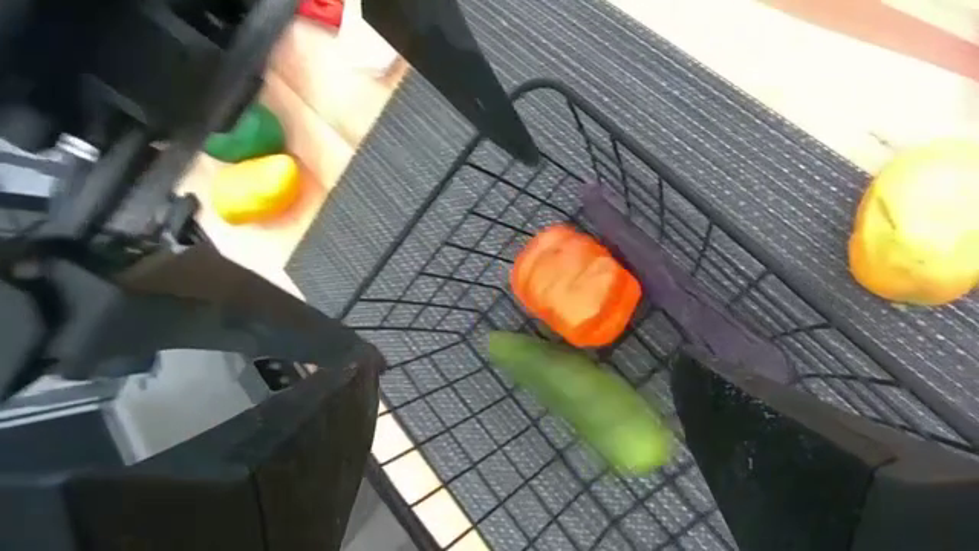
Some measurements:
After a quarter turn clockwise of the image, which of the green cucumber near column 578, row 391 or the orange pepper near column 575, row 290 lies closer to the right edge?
the orange pepper
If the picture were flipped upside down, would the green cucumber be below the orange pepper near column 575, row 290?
no
